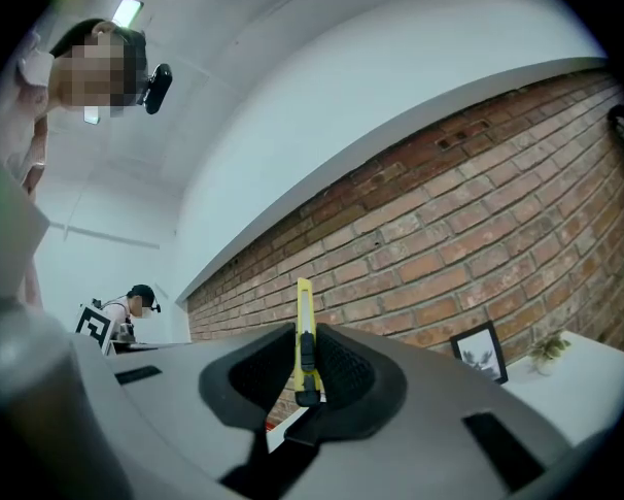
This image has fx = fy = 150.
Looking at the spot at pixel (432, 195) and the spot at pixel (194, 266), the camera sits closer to the spot at pixel (432, 195).
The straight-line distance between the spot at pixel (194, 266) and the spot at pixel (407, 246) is 125 centimetres.
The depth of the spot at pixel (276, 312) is 61 centimetres.
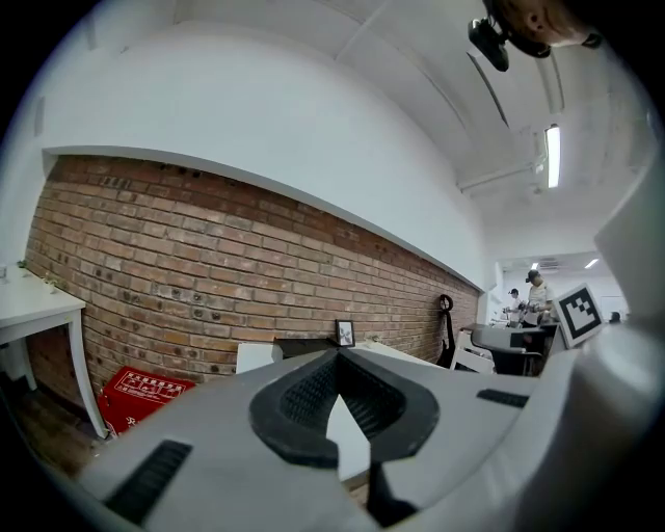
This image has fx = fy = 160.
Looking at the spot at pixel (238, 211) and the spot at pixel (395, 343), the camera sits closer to the spot at pixel (238, 211).
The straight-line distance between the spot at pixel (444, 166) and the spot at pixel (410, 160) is 101 centimetres.
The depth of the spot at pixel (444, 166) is 162 centimetres.
